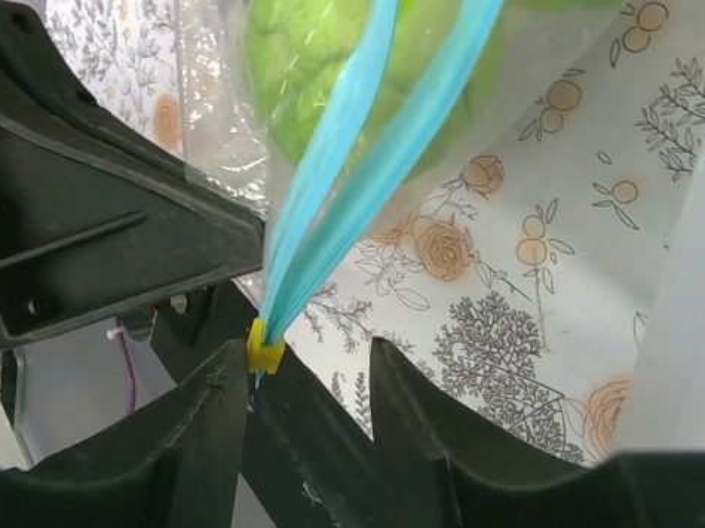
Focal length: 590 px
farther target (the point at <241, 208>, the point at <365, 456>) = point at <365, 456>
the point at <630, 319> depth (millimetres) = 218
real distance the small yellow slider at <264, 347> to the point at <630, 319> (millimetres) = 144
